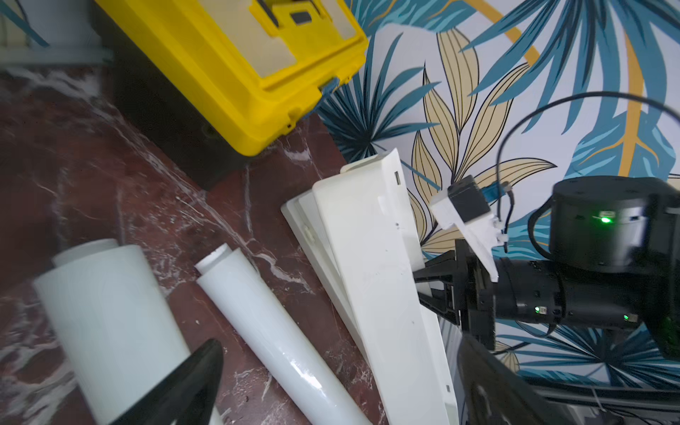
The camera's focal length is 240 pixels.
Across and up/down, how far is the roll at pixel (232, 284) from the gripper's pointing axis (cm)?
11.6 cm to the left, 9.6 cm down

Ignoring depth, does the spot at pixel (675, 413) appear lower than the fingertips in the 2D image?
yes

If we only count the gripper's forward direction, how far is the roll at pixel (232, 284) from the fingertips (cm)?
about 13.6 cm

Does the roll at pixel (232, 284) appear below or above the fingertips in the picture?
above

